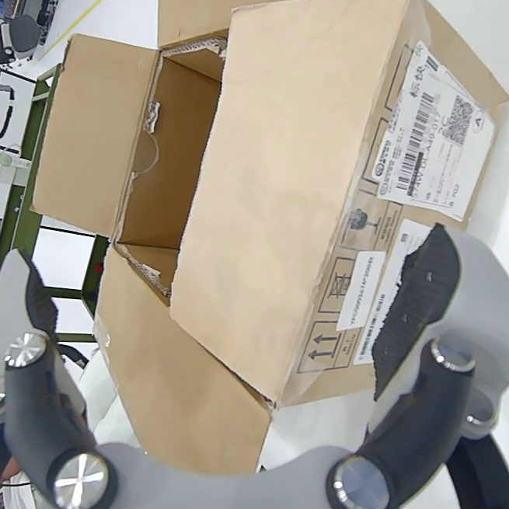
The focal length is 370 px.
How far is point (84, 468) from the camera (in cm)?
5.7
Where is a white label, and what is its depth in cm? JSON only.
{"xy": [357, 305], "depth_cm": 22.3}
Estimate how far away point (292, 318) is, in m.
0.204
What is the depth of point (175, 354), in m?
0.289
